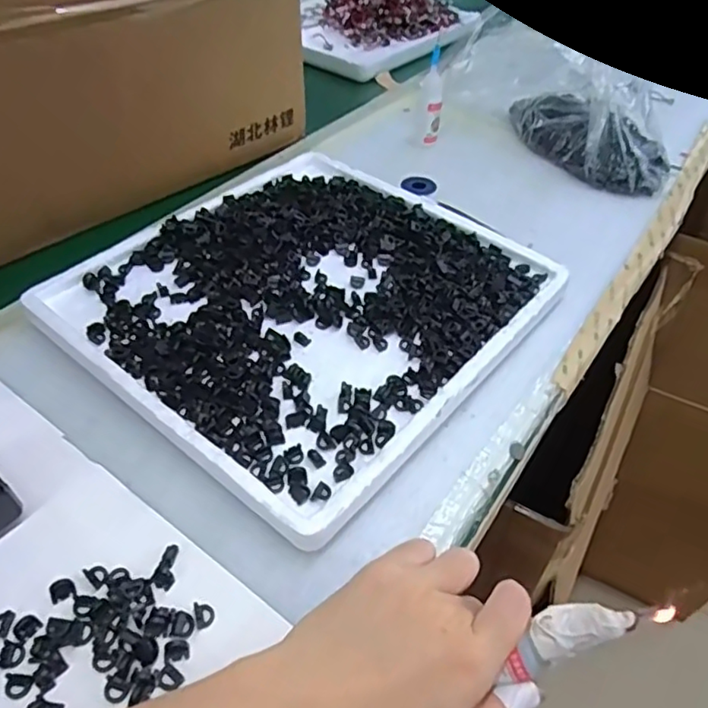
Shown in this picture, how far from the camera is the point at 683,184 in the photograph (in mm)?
563

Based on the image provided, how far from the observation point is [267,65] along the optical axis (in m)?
0.521

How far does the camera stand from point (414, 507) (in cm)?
31.4

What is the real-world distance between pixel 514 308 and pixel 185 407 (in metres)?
0.216

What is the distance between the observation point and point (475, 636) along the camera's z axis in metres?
0.244

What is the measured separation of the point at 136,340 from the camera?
0.363 m

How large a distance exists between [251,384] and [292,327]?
5.5 centimetres

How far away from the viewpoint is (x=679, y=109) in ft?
2.195

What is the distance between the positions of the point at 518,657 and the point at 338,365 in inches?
7.01

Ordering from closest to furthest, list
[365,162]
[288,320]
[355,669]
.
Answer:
[355,669], [288,320], [365,162]

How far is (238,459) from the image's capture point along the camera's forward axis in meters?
0.308

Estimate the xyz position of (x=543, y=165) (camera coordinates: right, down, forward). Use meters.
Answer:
(0.178, -0.178, 0.567)

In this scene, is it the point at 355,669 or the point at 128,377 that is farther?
the point at 128,377

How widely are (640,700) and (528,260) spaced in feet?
2.221

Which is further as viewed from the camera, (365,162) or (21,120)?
(365,162)

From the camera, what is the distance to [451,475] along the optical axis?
1.077 ft

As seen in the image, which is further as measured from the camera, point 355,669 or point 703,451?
point 703,451

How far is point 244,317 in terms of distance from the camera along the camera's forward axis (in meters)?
0.378

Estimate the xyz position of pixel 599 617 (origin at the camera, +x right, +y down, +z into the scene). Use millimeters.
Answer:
(104, 111, 254)

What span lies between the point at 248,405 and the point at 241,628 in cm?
11.3

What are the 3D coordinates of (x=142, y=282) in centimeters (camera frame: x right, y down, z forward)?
(-14.1, -4.8, 40.3)

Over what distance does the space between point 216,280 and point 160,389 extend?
94 millimetres

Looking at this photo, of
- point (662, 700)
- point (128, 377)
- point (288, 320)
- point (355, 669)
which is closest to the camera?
point (355, 669)
